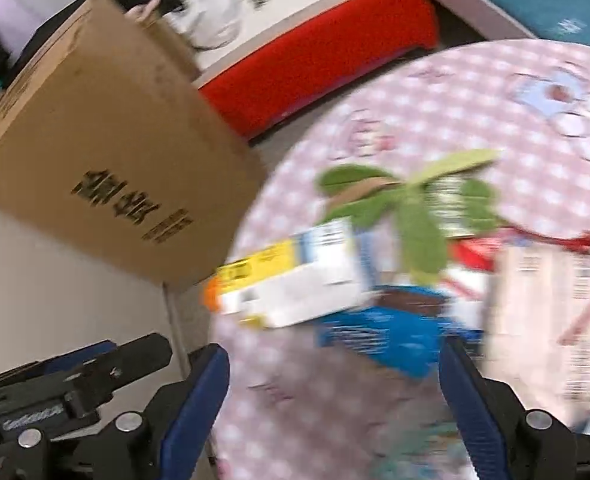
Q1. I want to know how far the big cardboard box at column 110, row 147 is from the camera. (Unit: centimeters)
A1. 66.8 cm

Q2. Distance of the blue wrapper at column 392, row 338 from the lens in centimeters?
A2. 20.0 cm

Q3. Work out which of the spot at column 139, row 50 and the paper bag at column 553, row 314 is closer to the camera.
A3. the paper bag at column 553, row 314

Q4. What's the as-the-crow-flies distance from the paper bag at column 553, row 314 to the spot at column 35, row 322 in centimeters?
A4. 88.0 cm

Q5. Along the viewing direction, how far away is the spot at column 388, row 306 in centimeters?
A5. 21.1 cm

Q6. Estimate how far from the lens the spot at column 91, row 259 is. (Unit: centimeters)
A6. 92.5 cm

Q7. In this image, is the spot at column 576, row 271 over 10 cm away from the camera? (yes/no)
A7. yes

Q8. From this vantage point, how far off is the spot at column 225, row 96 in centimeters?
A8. 105.7 cm

